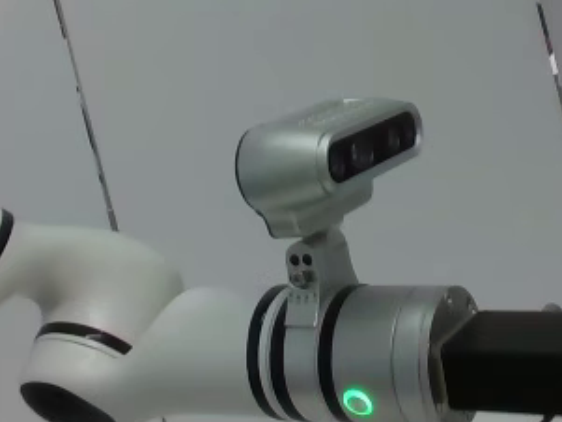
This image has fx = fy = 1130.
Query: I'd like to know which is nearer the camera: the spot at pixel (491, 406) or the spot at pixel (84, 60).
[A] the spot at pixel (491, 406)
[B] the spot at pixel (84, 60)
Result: A
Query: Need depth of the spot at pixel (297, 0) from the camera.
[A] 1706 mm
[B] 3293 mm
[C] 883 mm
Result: C
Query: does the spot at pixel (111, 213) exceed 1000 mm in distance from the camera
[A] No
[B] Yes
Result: A
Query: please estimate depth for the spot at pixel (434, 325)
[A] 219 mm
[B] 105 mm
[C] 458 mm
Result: C
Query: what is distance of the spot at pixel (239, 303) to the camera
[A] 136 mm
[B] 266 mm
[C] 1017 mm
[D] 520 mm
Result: D
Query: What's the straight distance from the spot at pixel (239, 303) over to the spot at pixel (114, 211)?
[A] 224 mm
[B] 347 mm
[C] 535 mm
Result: B
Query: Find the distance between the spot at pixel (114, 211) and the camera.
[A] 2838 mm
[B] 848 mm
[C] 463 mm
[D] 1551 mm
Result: B
